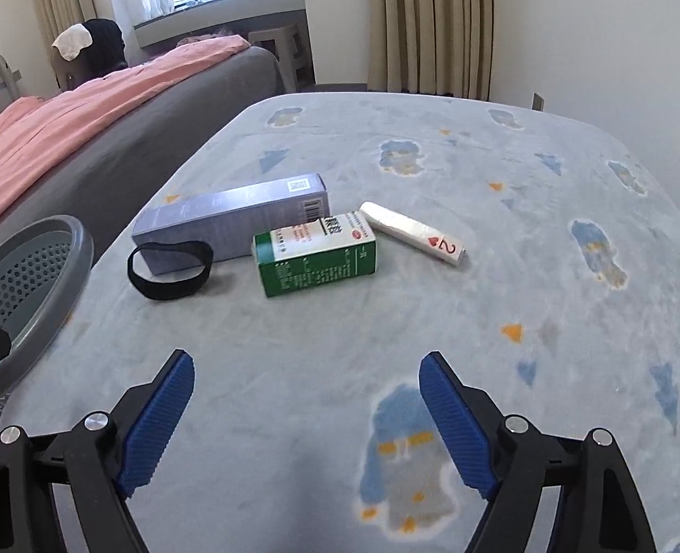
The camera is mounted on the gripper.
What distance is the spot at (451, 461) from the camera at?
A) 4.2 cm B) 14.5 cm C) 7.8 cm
B)
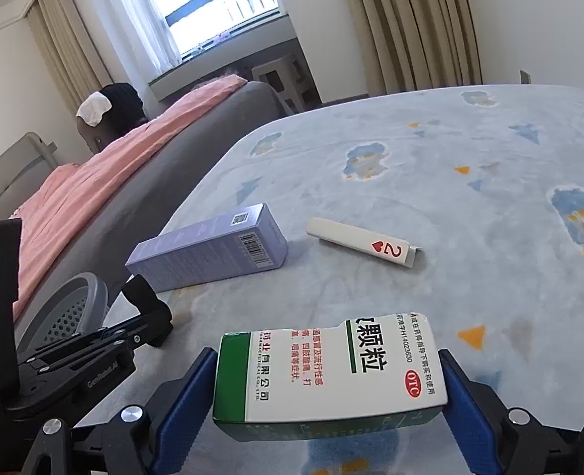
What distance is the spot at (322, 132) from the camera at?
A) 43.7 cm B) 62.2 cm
A)
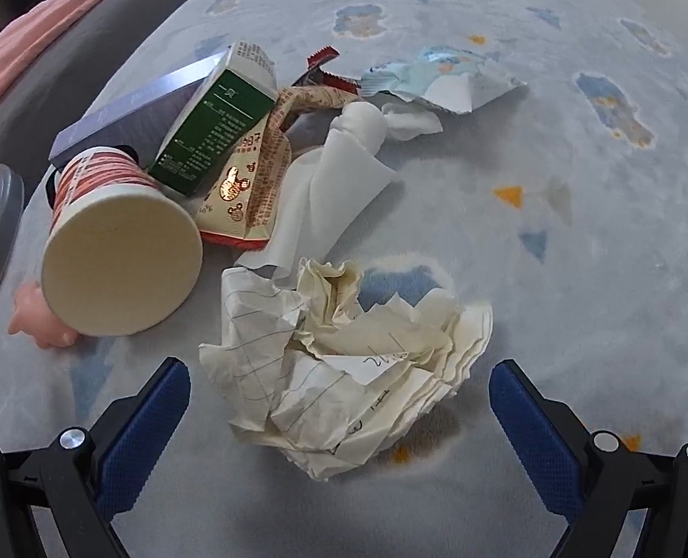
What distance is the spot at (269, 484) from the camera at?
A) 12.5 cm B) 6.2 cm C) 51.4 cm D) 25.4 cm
A)
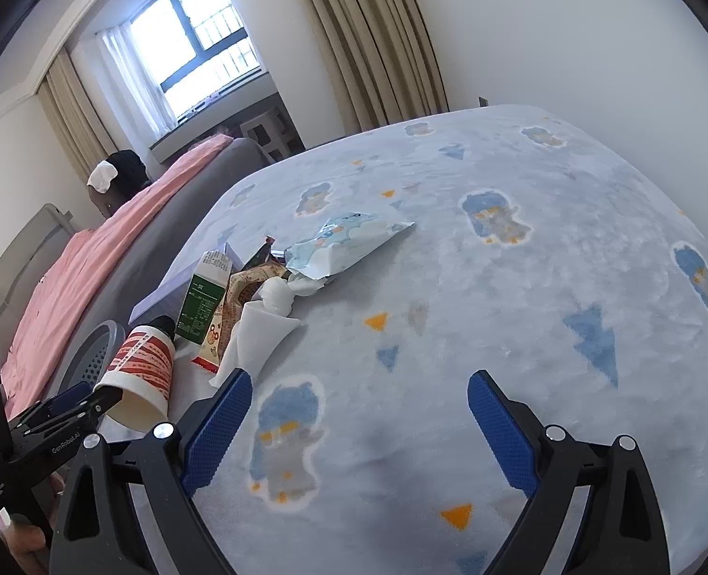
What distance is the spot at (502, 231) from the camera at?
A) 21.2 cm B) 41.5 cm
A)
